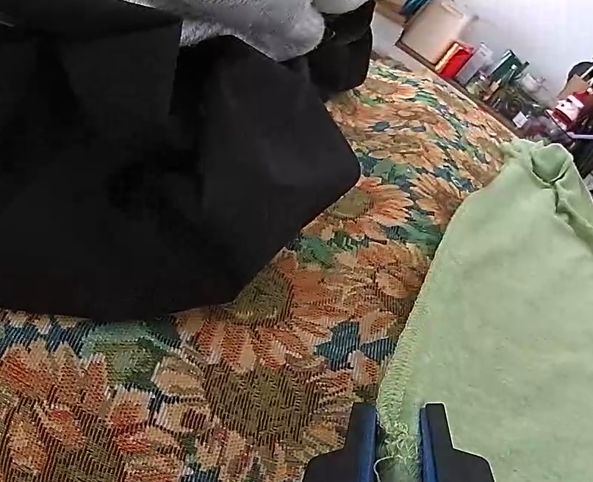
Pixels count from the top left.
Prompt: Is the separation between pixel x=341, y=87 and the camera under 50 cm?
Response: Yep

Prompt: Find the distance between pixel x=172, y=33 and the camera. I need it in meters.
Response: 0.122

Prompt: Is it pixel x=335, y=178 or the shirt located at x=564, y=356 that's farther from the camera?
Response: shirt located at x=564, y=356

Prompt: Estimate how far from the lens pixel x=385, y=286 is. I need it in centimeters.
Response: 21.3

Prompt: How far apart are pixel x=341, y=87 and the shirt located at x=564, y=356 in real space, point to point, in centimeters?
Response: 26.1

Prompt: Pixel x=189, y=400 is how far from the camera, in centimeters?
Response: 14.7

